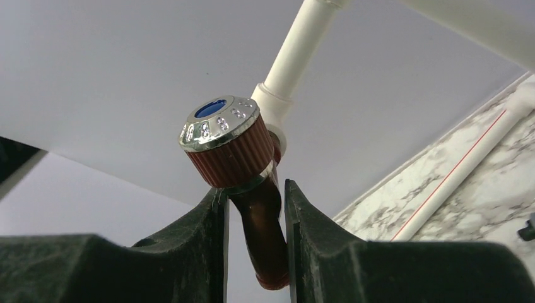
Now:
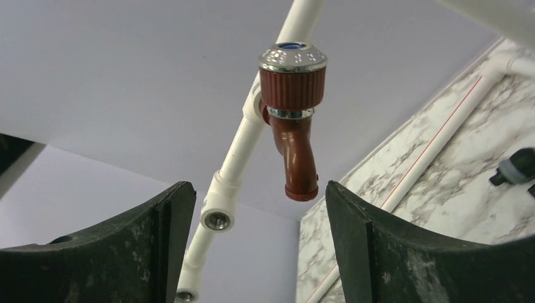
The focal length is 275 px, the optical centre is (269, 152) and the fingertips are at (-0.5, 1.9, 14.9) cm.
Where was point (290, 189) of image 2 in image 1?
[260, 278]
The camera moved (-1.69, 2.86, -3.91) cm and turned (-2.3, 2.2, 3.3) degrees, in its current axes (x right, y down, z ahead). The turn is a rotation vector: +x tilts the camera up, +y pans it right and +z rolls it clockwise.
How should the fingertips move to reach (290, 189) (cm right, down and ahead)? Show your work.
In image 1: (260, 278)
Lens distortion: small
With the camera's turn undone = (260, 278) rotated by (2.3, -2.2, -3.3) degrees = (257, 266)
Shift in y = 266 - 189 = 77 px
Pixels from centre = 266 - 152 = 114 px
Depth = (focal length * move down - pixels from centre * move ahead) / shift = (275 * 2.86 - 114 * (-3.91)) / 77 = (786.5 - (-445.74)) / 77 = 1232.24 / 77 = 16.0 cm
Right of the camera = (x - centre x) * depth / focal length = (290 - 269) * 16.0 / 275 = 1.2 cm
Down from the camera = (y - centre y) * depth / focal length = (189 - 152) * 16.0 / 275 = 2.2 cm
From the fingertips = (right, down, depth) - fingertips = (1.2, 2.2, 16.0) - (-0.5, 1.9, 14.9) = (1.7, 0.3, 1.1) cm
Is that point where the fingertips would close? maybe
